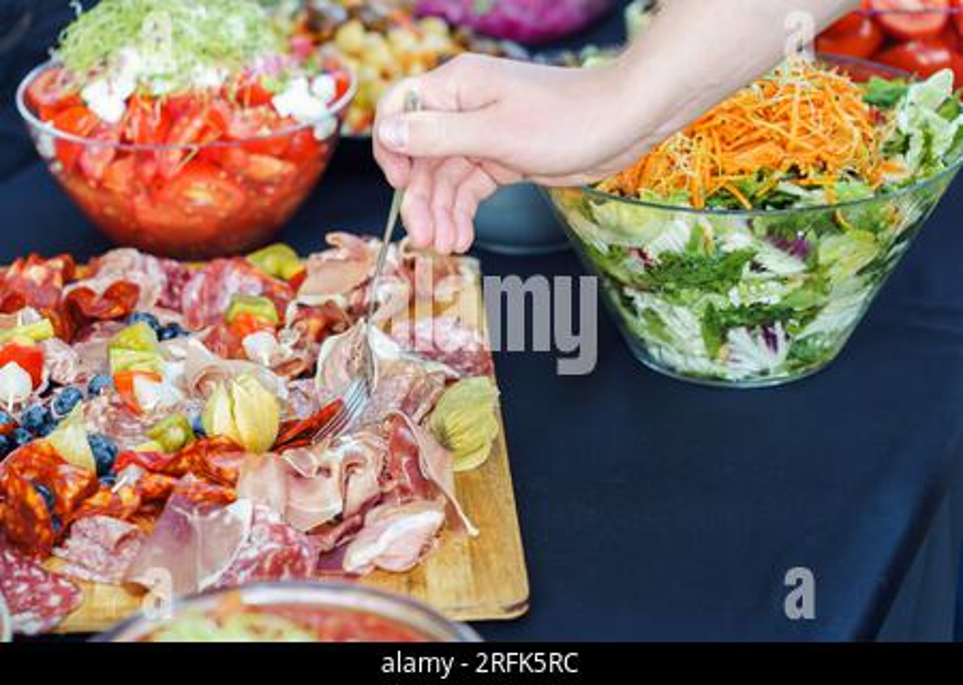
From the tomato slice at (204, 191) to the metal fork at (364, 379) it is 26 cm.
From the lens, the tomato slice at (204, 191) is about 146 cm away.
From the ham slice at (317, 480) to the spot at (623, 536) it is 18 cm.
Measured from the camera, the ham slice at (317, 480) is 119 cm away.
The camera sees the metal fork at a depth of 128 cm.
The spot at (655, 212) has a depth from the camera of 127 cm.
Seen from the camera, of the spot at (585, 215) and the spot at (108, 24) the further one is the spot at (108, 24).
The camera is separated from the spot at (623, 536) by 121 cm.
